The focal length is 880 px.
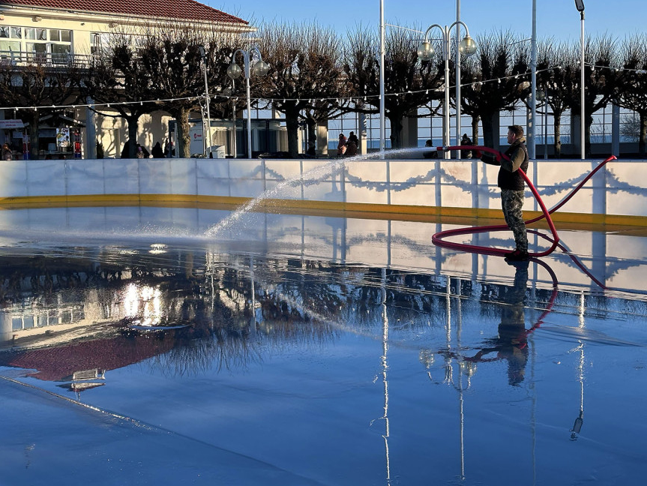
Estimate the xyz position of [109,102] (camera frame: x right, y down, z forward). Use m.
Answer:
(-11.09, -7.27, 45.21)

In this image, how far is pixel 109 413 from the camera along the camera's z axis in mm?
5762

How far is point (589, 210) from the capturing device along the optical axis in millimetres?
17783

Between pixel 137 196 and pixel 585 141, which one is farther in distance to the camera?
pixel 585 141

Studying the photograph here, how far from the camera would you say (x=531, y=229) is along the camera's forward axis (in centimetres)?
1720

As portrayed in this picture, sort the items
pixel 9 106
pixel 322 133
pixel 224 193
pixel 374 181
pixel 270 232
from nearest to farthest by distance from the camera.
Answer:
pixel 270 232
pixel 374 181
pixel 224 193
pixel 9 106
pixel 322 133

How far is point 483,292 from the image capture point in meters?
10.0

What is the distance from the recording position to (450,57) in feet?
155

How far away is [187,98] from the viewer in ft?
142

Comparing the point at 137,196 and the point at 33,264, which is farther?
the point at 137,196

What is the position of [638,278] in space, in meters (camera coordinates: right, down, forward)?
(3.89, 0.44, 10.89)

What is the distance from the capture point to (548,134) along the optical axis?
56058mm

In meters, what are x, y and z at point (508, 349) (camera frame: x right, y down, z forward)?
(1.53, 0.89, 7.30)

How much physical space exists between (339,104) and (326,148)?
7168 millimetres

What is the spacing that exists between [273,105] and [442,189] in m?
28.0

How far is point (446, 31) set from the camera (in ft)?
84.9

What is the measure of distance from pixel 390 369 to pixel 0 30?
45.7 metres

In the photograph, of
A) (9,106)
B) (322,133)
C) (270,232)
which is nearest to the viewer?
(270,232)

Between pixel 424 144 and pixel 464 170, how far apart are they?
39.1m

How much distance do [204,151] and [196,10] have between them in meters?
23.0

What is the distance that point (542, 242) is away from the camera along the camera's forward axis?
14.9m

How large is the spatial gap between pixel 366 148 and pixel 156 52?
1667 centimetres

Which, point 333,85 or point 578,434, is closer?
point 578,434
